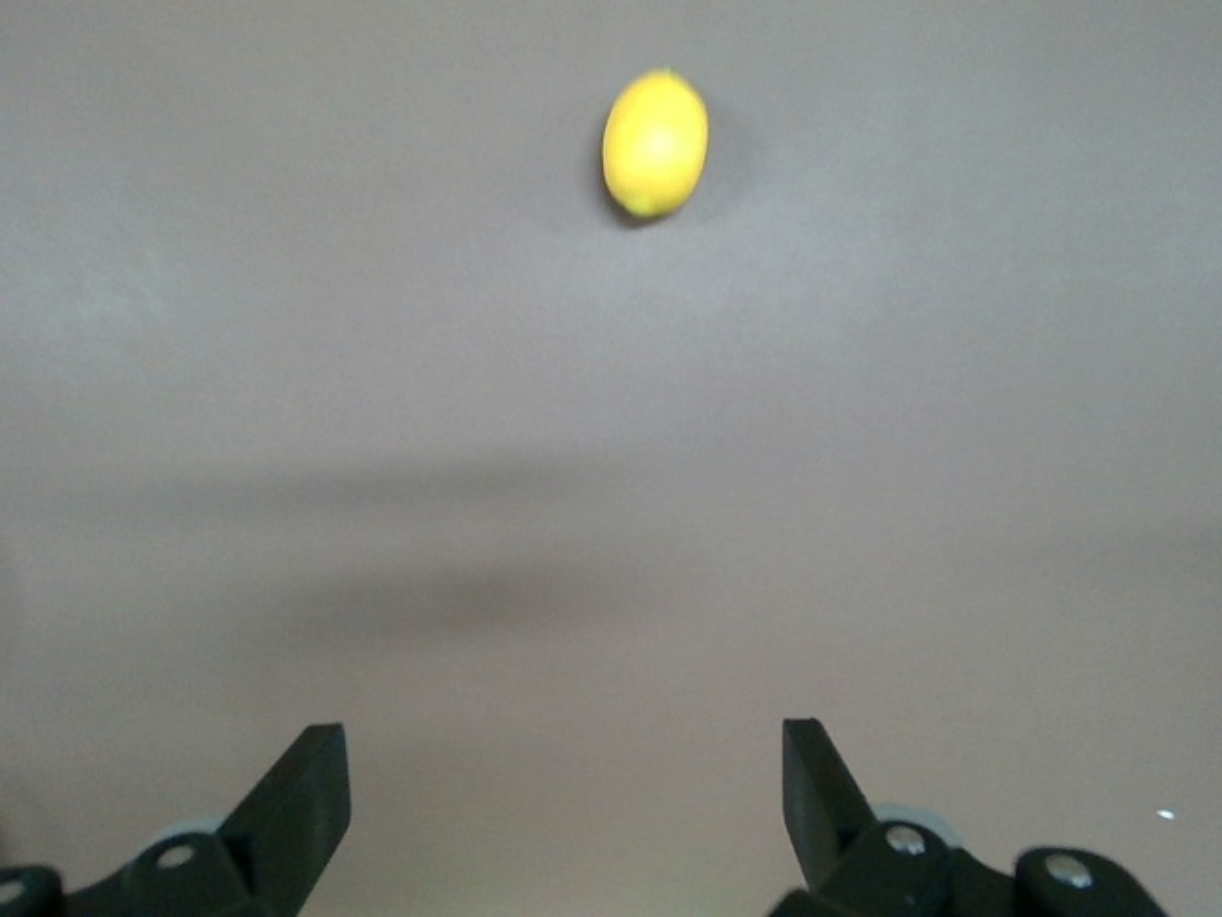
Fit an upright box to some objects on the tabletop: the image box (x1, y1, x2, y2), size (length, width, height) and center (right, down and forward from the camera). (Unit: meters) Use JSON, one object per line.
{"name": "yellow lemon", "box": [601, 69, 708, 218], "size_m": [0.077, 0.059, 0.046], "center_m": [0.025, -0.184, 0.441]}

